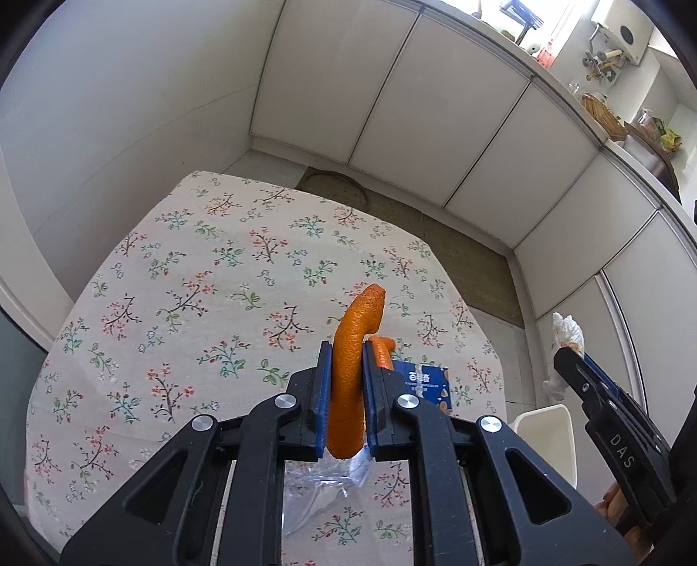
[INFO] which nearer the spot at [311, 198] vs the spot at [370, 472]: The spot at [370, 472]
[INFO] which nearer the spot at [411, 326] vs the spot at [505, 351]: The spot at [411, 326]
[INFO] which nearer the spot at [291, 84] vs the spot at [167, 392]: The spot at [167, 392]
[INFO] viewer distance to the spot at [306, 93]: 71.1 cm
